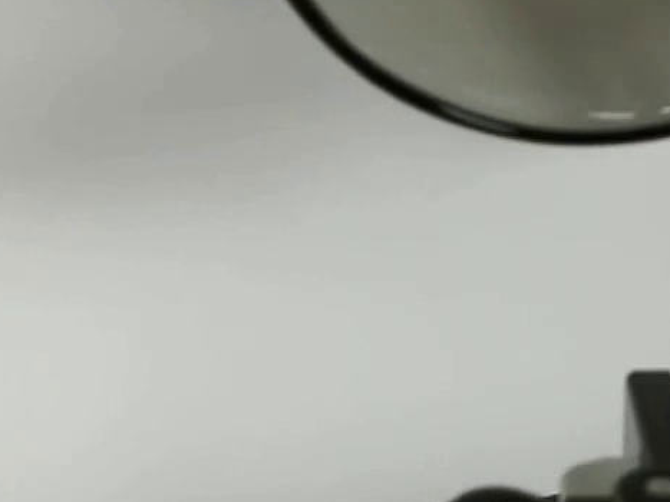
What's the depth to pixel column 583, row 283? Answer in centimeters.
Pixel column 583, row 283 sits about 33.9 cm away.
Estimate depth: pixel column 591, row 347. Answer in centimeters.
37.2 cm.
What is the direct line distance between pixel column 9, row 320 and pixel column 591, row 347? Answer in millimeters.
Around 192 mm, point to point.
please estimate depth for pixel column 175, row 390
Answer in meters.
0.387 m from the camera.
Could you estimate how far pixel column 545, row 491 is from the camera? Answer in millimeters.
It's roughly 471 mm from the lens.
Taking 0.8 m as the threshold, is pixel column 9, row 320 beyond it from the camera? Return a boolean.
False
